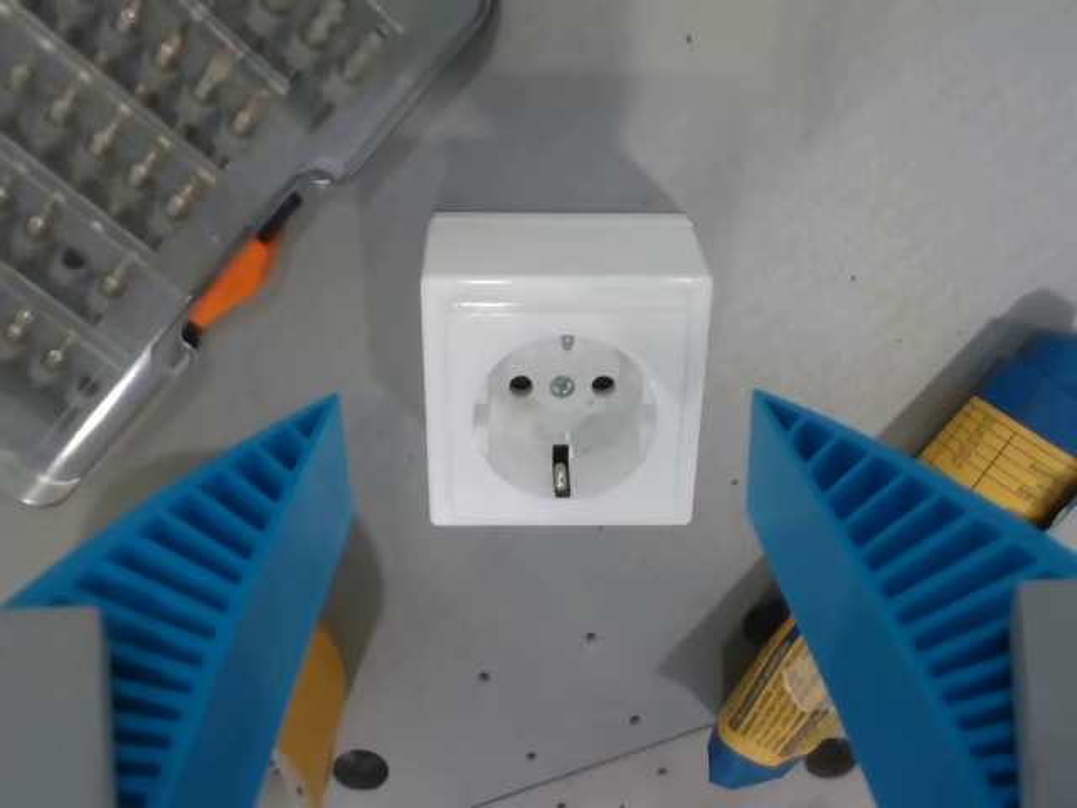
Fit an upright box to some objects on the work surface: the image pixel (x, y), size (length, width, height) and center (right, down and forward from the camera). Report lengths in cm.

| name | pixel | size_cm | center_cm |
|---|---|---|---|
| white power socket | [566, 354] | [6.1, 6.0, 5.0] | [0.5, -1.1, 24.1] |

